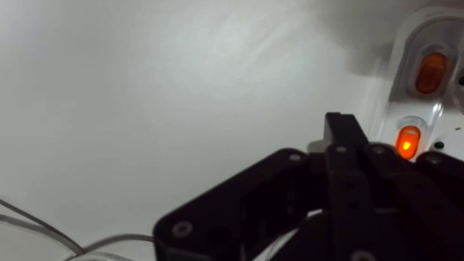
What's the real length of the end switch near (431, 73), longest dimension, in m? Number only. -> 0.024
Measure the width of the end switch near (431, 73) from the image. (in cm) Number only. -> 1.4
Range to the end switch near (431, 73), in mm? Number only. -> 182
